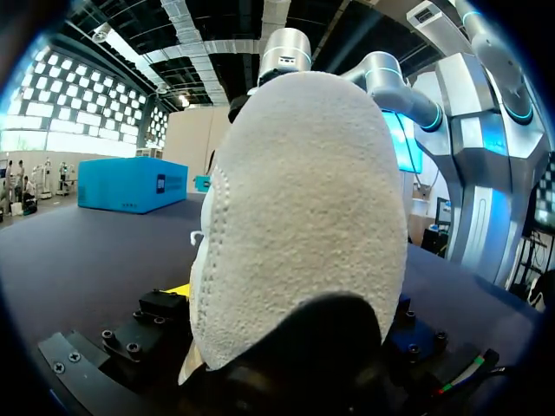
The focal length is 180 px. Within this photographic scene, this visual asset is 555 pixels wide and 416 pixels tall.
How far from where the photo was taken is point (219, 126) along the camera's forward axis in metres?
2.208

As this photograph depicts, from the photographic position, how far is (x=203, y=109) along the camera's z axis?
85.79 inches

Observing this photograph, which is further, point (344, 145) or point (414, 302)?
point (414, 302)

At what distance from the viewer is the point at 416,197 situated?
95.22 inches

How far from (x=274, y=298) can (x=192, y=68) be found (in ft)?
19.200

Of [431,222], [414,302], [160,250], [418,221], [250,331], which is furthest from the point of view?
[418,221]

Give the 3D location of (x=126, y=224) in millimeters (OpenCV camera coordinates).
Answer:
(-298, 23, 274)

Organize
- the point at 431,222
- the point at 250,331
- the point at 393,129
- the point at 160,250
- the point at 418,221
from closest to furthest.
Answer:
the point at 250,331 → the point at 160,250 → the point at 393,129 → the point at 431,222 → the point at 418,221

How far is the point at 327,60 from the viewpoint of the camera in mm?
3268

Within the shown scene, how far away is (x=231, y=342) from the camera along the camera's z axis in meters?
0.043

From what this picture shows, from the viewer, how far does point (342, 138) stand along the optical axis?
0.050m

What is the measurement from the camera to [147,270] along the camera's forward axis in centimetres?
14.8

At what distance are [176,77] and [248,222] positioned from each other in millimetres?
6303

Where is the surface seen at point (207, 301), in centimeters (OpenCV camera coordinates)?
(-2.0, 2.6, 4.7)

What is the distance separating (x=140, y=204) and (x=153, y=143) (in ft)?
19.556

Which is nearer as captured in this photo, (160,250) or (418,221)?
(160,250)

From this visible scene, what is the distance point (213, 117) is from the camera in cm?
219.3

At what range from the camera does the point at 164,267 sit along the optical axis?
165 mm

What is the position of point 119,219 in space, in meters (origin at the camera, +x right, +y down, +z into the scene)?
(-0.341, 0.016, 0.290)

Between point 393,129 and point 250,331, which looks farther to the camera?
point 393,129

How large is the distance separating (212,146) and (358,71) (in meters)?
2.222

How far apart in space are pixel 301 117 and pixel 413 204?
10.668ft

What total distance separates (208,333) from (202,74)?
5459mm
